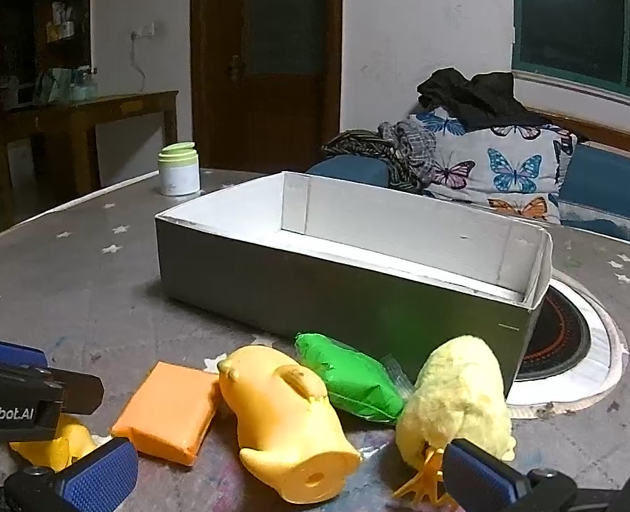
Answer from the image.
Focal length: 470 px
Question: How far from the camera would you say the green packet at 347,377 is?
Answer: 23.0 cm

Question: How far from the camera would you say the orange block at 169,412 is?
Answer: 21.5 cm

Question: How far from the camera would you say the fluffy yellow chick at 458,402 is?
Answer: 18.5 cm

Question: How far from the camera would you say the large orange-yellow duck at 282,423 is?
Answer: 18.6 cm

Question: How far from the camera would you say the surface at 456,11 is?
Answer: 189.8 cm

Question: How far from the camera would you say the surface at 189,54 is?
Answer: 247.2 cm

